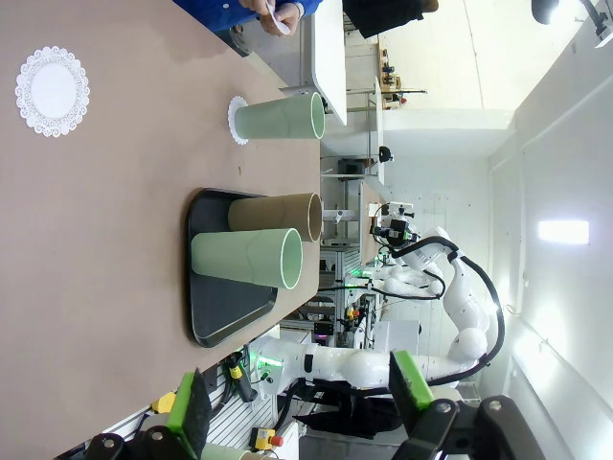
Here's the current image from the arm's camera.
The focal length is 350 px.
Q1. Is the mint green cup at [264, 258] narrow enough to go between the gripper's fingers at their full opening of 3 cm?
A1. No

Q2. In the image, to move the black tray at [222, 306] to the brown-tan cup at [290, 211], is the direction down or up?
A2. Up

